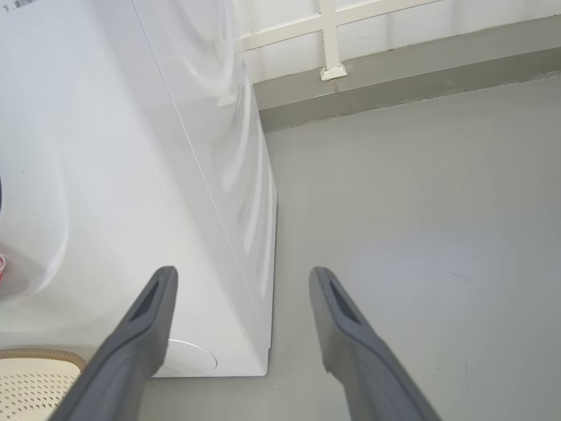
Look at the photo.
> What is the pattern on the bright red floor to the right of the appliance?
The floor there is not bright red but plain grey, with no pattern.
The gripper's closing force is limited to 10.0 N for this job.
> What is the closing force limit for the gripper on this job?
The closing force limit is 10.0 N.
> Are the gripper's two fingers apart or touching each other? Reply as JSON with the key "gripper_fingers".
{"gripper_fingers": "apart"}
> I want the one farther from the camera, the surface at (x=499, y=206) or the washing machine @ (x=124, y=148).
surface at (x=499, y=206)
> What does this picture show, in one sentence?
A gripper's two dark fingers reach over a grey floor beside a large white appliance, with a pale railing behind and part of a woven-looking or perforated beige item at the lower left.
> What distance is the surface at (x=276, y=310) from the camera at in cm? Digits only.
52.4
